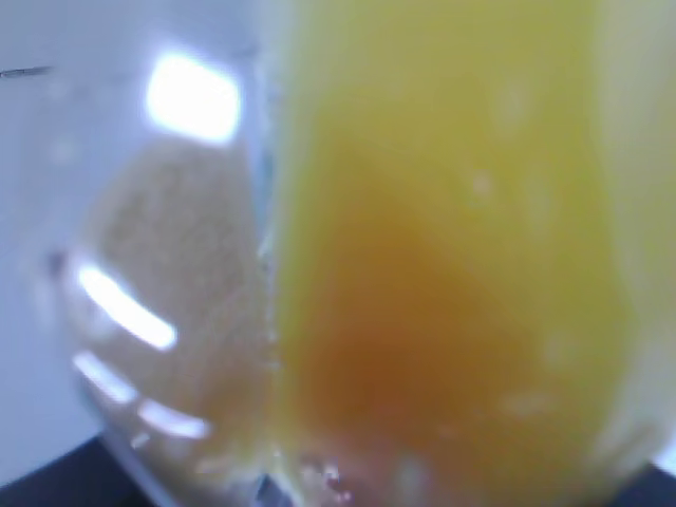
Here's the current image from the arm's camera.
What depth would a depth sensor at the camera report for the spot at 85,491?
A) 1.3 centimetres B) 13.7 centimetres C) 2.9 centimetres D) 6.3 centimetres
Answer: D
